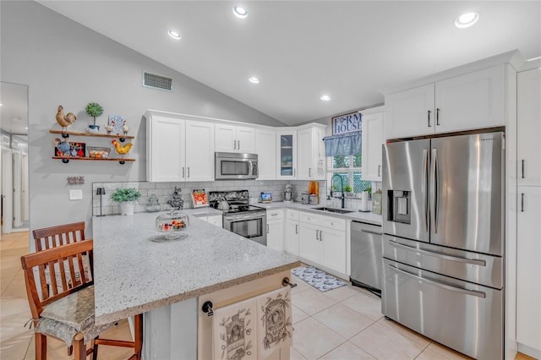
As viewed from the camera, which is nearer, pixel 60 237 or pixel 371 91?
pixel 60 237

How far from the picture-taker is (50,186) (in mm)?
3109

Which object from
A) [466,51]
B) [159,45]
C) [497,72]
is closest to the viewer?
[497,72]

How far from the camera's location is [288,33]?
259 cm

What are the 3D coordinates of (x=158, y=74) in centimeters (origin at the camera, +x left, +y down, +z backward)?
(169, -159, -379)

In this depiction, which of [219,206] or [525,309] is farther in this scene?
[219,206]

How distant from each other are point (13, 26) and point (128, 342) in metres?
3.73

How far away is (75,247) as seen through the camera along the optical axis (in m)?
1.68

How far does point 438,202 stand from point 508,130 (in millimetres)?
732

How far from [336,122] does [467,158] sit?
2.57 meters

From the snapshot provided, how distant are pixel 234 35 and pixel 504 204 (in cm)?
295

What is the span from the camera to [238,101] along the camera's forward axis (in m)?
4.57

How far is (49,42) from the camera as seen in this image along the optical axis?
3096mm

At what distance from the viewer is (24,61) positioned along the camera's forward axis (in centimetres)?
298

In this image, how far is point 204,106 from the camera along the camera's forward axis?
4203 mm

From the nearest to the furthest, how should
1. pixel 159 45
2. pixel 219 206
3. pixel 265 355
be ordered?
1. pixel 265 355
2. pixel 159 45
3. pixel 219 206

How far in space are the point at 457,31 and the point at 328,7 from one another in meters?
1.11

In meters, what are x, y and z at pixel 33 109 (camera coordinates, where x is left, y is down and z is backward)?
(2.85, -0.85, -3.02)

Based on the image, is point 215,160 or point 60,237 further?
point 215,160

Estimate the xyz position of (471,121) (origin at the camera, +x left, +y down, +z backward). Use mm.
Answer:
(-1667, -488, -2086)

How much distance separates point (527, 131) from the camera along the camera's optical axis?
6.68 ft

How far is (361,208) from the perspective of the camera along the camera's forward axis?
3846 millimetres

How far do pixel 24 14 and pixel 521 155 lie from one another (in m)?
5.34
